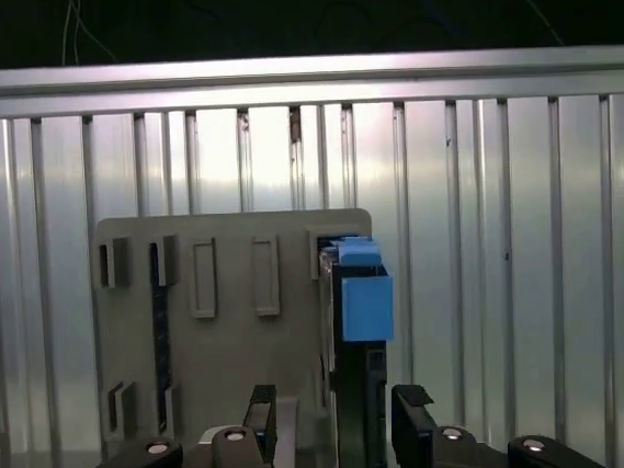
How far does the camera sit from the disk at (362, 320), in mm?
The camera is 175mm from the disk at (362, 320).
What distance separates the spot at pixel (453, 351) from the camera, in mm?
Depth: 338mm.
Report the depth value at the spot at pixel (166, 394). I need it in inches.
I'd say 12.0in.
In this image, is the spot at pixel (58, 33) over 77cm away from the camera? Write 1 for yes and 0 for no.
1
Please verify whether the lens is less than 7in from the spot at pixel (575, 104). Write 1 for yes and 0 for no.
0
